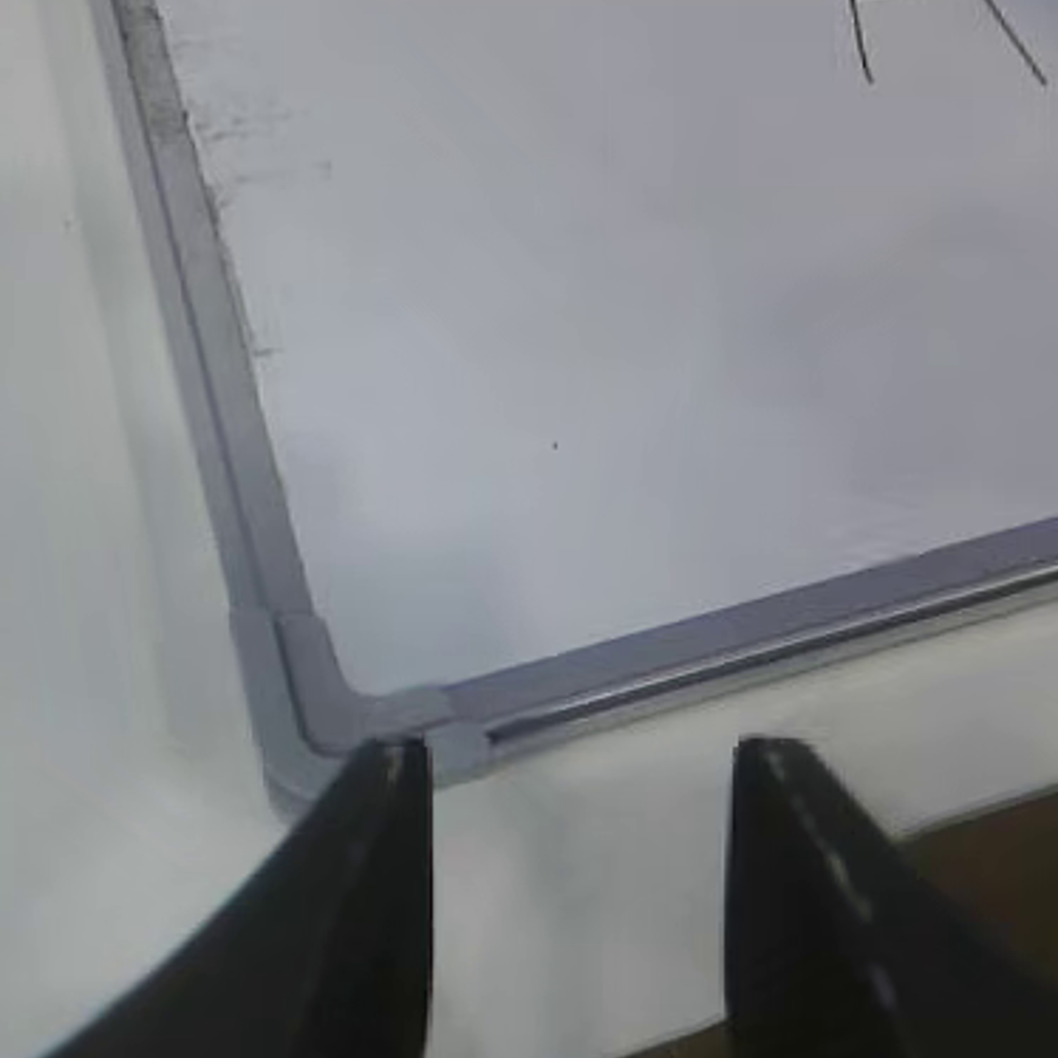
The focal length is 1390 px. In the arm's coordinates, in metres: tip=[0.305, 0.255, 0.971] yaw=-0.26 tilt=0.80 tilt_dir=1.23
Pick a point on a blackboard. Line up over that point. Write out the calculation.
Blackboard: at (785, 646)
Going straight down, the gripper lands at: (491, 1020)
Offset right in the picture ≈ 0.067 m
Offset up in the picture ≈ 0.084 m
Picture right, in the arm's axes = (cos(yaw), sin(yaw)) = (cos(-0.26), sin(-0.26)) = (0.966, -0.257)
Picture up, in the arm's axes = (-sin(yaw), cos(yaw)) = (0.257, 0.966)
Move = offset right × picture right + offset up × picture up = 0.067 × (0.966, -0.257) + 0.084 × (0.257, 0.966) = (0.086, 0.064) m
Target = tip + move = (0.305, 0.255) + (0.086, 0.064) = (0.391, 0.319) m
Length of the move = √(0.086² + 0.064²) = 0.107 m
Lined up before moving (within 0.02 m)? 0.107 ≥ 0.02, so no
